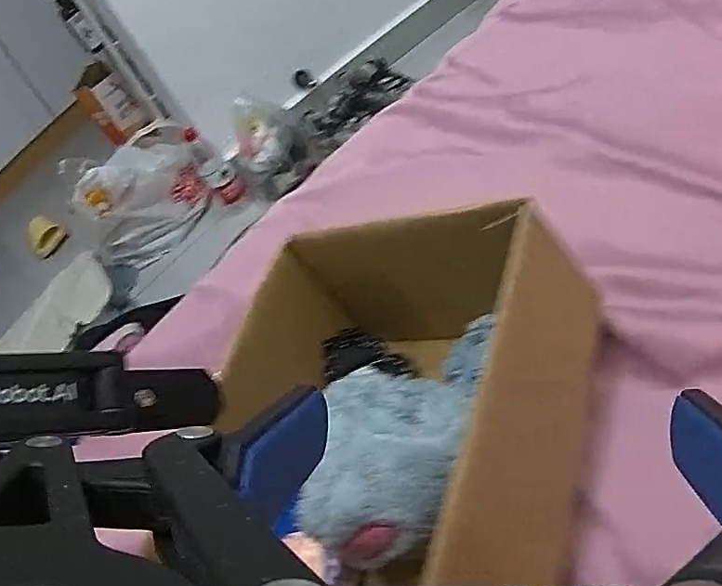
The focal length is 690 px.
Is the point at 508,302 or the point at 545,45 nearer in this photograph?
the point at 508,302

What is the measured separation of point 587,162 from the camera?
42.9cm

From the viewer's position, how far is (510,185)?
455 millimetres

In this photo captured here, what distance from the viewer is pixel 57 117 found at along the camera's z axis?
2388 mm

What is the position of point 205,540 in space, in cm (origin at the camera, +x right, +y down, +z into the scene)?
(-1.8, 2.7, 7.1)

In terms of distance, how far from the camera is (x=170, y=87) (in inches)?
54.63

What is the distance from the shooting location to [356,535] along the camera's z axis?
0.889 ft

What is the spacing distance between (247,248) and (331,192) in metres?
0.082

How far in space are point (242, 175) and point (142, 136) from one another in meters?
0.281

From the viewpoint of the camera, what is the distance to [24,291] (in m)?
1.831

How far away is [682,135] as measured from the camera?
1.323 feet

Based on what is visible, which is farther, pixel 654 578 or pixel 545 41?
pixel 545 41

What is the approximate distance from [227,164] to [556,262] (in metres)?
1.231

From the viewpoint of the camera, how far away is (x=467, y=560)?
0.220 metres

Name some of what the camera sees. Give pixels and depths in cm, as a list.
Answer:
- fluffy blue plush (385, 436): 28.0 cm
- cardboard box (524, 362): 26.4 cm

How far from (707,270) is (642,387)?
77 mm

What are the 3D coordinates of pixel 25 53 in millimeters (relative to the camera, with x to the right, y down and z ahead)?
(-1261, -820, 2222)
